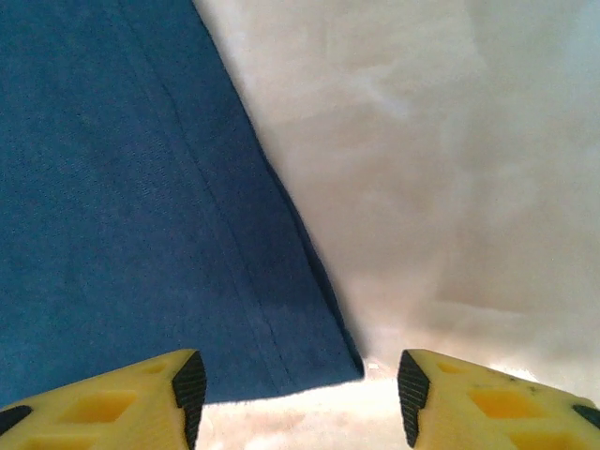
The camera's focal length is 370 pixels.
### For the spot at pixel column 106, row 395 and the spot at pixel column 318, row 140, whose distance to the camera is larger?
the spot at pixel column 318, row 140

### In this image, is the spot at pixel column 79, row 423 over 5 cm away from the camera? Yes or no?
yes

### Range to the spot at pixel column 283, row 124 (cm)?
~10.4 cm

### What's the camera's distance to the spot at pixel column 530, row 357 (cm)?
~9.9 cm

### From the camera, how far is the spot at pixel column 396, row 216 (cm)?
~10.1 cm

